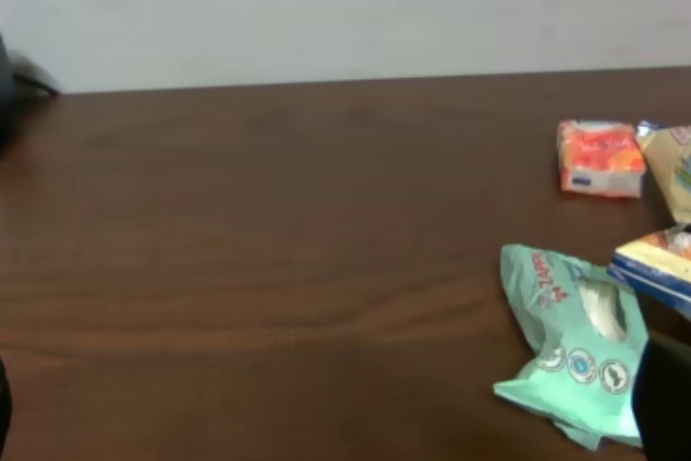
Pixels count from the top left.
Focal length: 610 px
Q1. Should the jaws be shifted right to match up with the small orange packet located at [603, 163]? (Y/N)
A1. Y

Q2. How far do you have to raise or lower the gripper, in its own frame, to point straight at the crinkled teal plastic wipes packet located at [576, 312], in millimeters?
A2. Down by 103mm

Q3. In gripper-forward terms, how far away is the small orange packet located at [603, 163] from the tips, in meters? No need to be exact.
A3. 0.33m

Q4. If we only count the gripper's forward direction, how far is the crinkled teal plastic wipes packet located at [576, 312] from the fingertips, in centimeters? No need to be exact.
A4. 16cm

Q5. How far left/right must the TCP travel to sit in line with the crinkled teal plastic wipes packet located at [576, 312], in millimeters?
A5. Right by 121mm

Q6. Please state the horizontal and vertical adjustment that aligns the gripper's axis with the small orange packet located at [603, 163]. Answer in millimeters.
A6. Right by 203mm, down by 99mm

